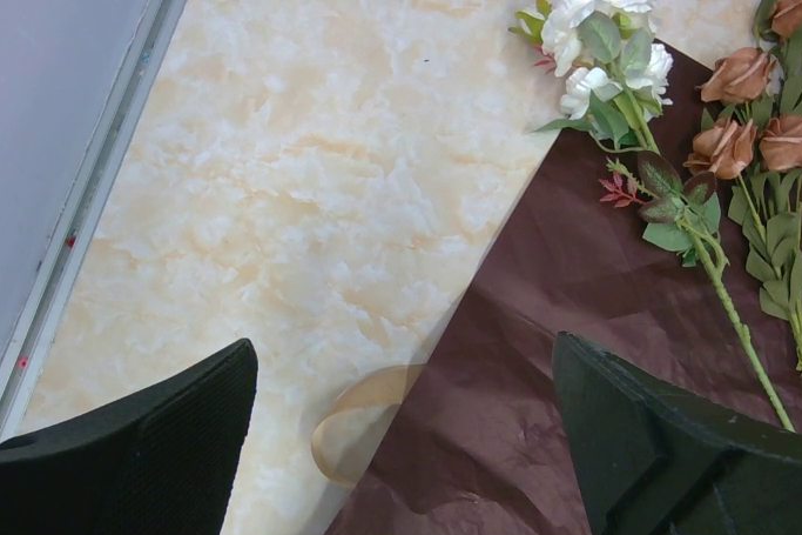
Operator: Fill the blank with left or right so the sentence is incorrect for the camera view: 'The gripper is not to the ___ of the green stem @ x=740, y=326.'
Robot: left
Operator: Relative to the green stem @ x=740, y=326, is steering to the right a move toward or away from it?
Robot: toward
